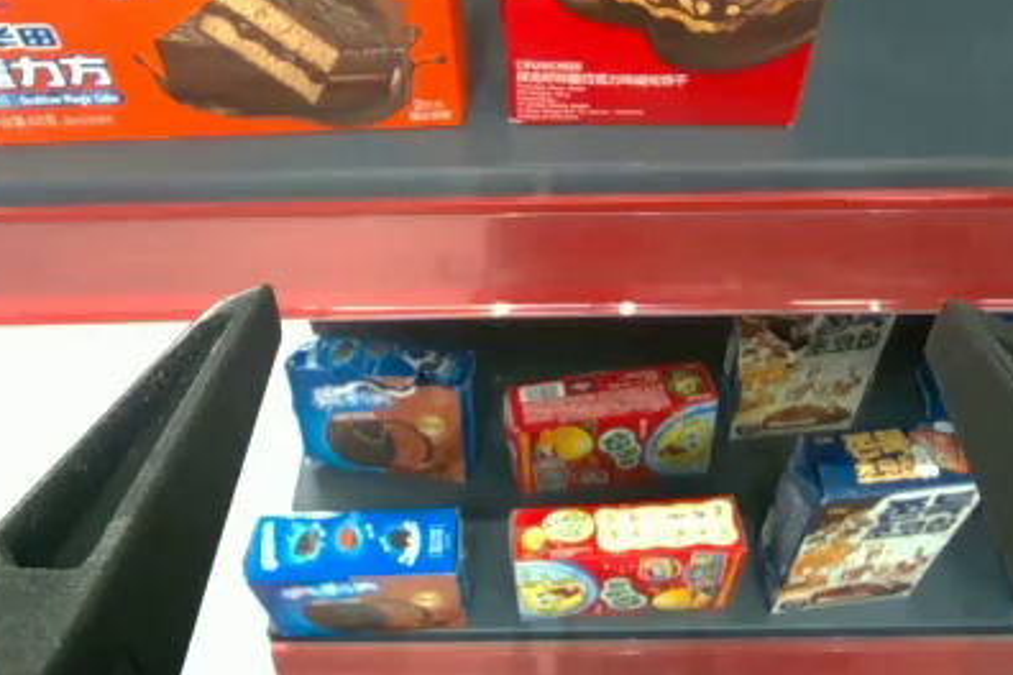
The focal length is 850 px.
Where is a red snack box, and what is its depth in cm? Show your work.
Position in the image: (607, 556)
Endpoints: (516, 565), (745, 551)
Size in the image = √((745 − 516)² + (565 − 551)²) = 229 px
Physical size ≈ 14.3 cm
Distance = focal length × physical size / size in the image = 850 × 14.3 / 229 = 53.1 cm
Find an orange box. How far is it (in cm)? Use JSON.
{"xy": [131, 19], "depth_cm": 23.7}
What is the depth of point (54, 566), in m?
0.084
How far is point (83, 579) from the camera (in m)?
0.078
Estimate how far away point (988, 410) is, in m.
0.111
